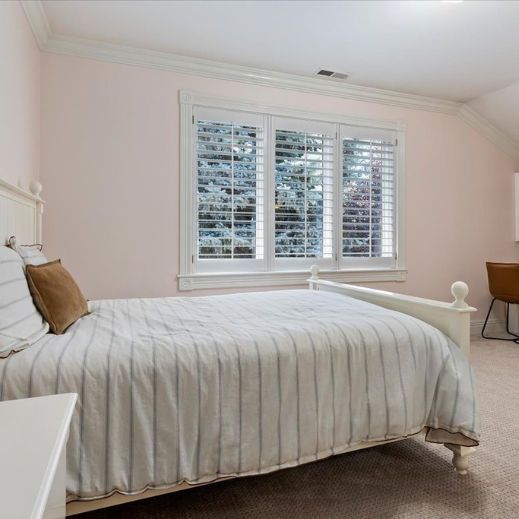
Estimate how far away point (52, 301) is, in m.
1.616
